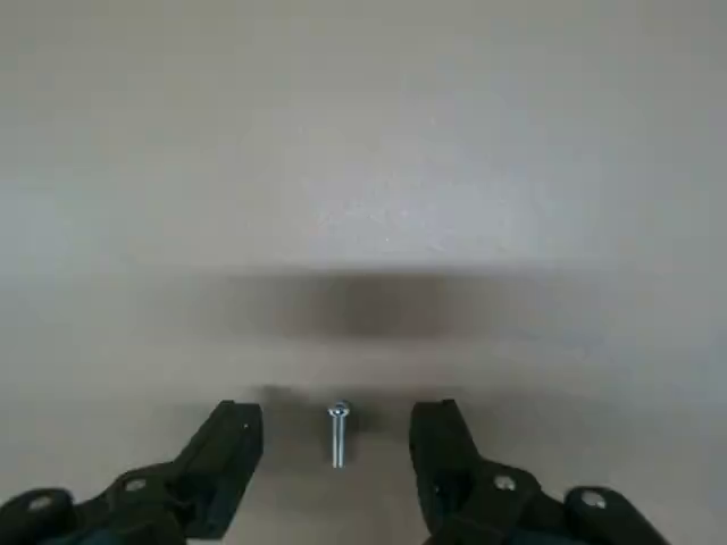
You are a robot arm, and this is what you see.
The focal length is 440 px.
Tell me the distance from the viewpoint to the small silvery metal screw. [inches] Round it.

7 in

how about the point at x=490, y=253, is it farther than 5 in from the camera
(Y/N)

Y

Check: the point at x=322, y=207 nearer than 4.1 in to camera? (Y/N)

N

